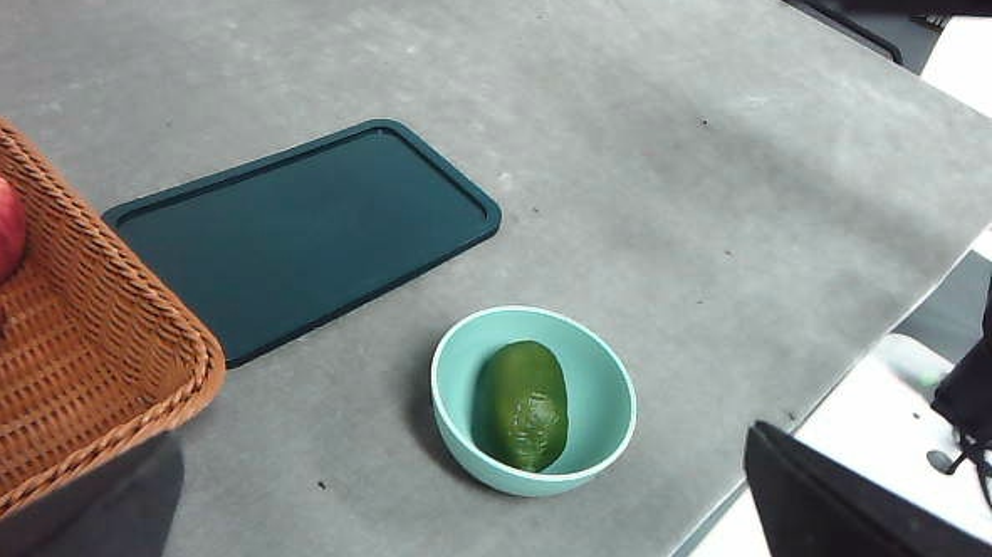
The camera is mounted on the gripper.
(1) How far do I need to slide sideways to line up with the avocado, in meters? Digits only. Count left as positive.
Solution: -0.03
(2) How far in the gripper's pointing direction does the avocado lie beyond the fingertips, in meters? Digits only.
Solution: 0.28
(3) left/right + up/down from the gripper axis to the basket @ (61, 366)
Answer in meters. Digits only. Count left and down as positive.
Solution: [0.24, 0.14]
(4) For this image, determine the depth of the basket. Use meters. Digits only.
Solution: 0.45
